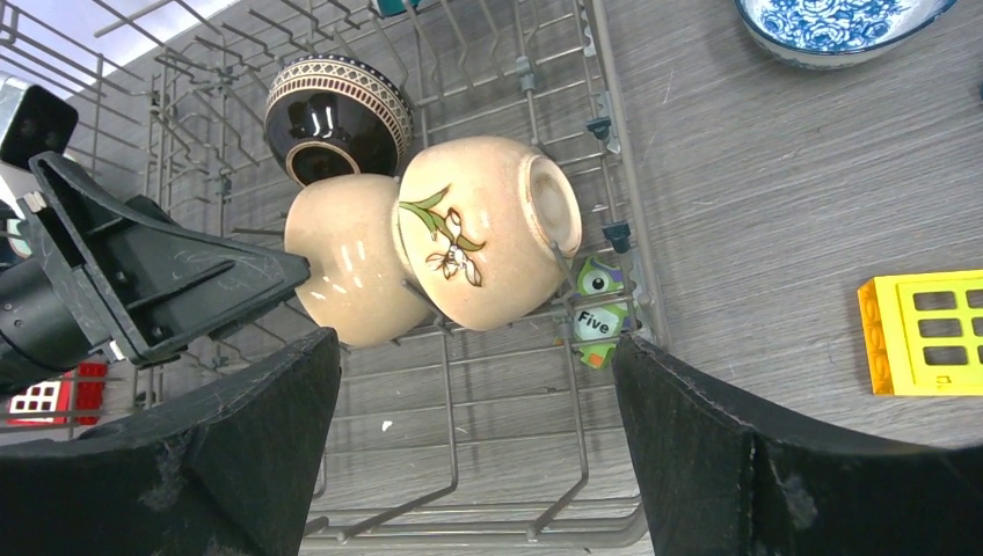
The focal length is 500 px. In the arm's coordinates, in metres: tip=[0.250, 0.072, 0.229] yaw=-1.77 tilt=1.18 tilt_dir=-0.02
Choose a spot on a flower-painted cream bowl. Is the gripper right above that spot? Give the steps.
Flower-painted cream bowl: at (489, 209)
Going straight down, the gripper lands at: (600, 387)
Gap right in the picture: about -0.026 m
Gap up in the picture: about 0.079 m
Picture right, in the arm's axes = (cos(yaw), sin(yaw)) = (cos(-1.77), sin(-1.77)) = (-0.198, -0.980)
Picture up, in the arm's axes = (-sin(yaw), cos(yaw)) = (0.980, -0.198)
Move = gap right * picture right + gap up * picture up = -0.026 * (-0.198, -0.980) + 0.079 * (0.980, -0.198) = (0.083, 0.010) m
New position = tip + move = (0.250, 0.072) + (0.083, 0.010) = (0.333, 0.082) m
Distance to move = sqrt(0.083^2 + 0.010^2) = 0.084 m
Lined up (within 0.02 m)? 0.084 >= 0.02, so no
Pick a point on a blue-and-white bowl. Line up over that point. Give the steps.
Blue-and-white bowl: at (817, 34)
Going straight down, the gripper lands at: (600, 387)
Gap right in the picture: about 0.159 m
Gap up in the picture: about 0.226 m
Picture right, in the arm's axes = (cos(yaw), sin(yaw)) = (cos(-1.77), sin(-1.77)) = (-0.198, -0.980)
Picture up, in the arm's axes = (-sin(yaw), cos(yaw)) = (0.980, -0.198)
Move = gap right * picture right + gap up * picture up = 0.159 * (-0.198, -0.980) + 0.226 * (0.980, -0.198) = (0.190, -0.201) m
New position = tip + move = (0.250, 0.072) + (0.190, -0.201) = (0.440, -0.129) m
Distance to move = sqrt(0.190^2 + (-0.201)^2) = 0.277 m
Lined up before moving (within 0.02 m)? 0.277 >= 0.02, so no
